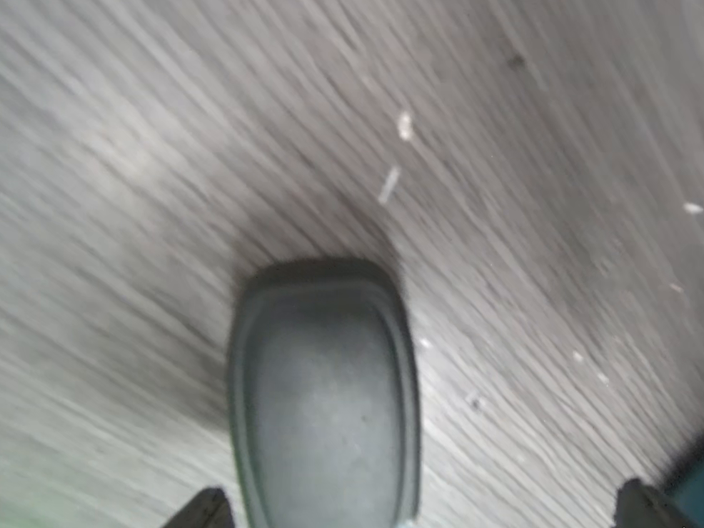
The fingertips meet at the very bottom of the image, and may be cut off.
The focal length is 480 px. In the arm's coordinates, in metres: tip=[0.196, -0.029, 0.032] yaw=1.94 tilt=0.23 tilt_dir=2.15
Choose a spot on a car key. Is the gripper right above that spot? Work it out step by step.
Car key: at (325, 418)
Spot straight below the gripper: (414, 508)
Offset right in the image ≈ -0.016 m
Offset up in the image ≈ 0.022 m
Image right, in the arm's axes = (cos(yaw), sin(yaw)) = (cos(1.94), sin(1.94)) = (-0.361, 0.933)
Image up, in the arm's axes = (-sin(yaw), cos(yaw)) = (-0.933, -0.361)
Move = offset right × image right + offset up × image up = -0.016 × (-0.361, 0.933) + 0.022 × (-0.933, -0.361) = (-0.015, -0.023) m
New position = tip + move = (0.196, -0.029) + (-0.015, -0.023) = (0.181, -0.052) m
Length of the move = √((-0.015)² + (-0.023)²) = 0.027 m
Lined up (within 0.02 m)? 0.027 ≥ 0.02, so no
